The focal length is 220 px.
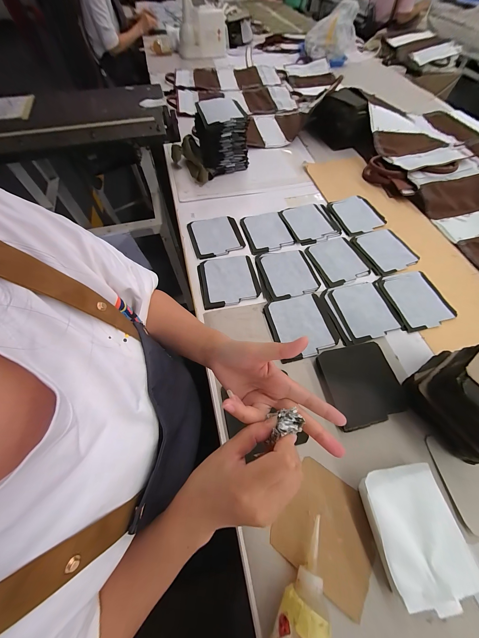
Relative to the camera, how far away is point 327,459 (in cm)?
36.0

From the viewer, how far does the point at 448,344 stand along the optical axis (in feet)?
1.498

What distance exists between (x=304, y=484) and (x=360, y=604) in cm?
13.6

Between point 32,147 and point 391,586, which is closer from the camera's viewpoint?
point 391,586

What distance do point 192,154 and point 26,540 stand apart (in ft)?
2.832

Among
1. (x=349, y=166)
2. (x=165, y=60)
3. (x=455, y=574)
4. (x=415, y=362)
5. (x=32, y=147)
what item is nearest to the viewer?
(x=455, y=574)

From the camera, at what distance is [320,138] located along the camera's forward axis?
0.817 m

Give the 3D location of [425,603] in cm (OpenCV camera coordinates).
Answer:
(22.4, 34.3, 26.6)

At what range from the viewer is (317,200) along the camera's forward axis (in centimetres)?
66.1

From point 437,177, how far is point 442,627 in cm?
96.0

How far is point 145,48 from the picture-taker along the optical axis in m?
1.142

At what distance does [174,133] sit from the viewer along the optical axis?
2.087 feet

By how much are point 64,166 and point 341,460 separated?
104.9cm

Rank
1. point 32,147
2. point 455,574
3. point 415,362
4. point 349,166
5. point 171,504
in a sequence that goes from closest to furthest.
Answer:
point 171,504 < point 455,574 < point 415,362 < point 32,147 < point 349,166

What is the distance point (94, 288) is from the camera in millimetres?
245

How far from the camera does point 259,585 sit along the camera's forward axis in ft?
0.971

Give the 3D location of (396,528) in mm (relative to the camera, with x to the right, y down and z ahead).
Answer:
(209, 281, 295)

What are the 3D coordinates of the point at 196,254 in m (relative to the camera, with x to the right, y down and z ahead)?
(-0.109, -0.164, 0.560)

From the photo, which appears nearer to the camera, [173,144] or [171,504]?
[171,504]

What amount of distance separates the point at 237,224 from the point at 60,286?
508 millimetres

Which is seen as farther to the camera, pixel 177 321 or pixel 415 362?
pixel 415 362

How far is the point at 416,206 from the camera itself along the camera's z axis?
0.647 m

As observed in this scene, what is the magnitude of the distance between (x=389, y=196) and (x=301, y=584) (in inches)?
35.50
